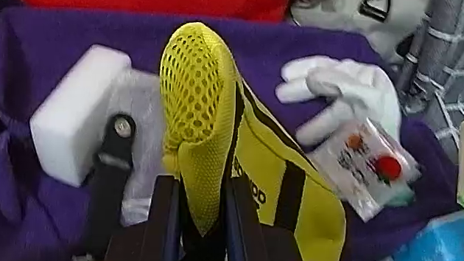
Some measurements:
Which of the two gets the smaller horizontal pixel coordinate, the white foam block @ <69, 120> or the yellow pouch?

The white foam block.

If a visual-servo error is the yellow pouch's pixel position minus the white foam block @ <69, 120>'s, does the x part of that error point left or right?

Right.

Suppose you list the objects from nearest to farthest relative to the camera. Is the yellow pouch listed earlier than the white foam block @ <69, 120>?

Yes.

Suppose someone stood far beyond both objects, looking straight back toward the camera. Which would be farther from them, the white foam block @ <69, 120> or the yellow pouch?

The yellow pouch.

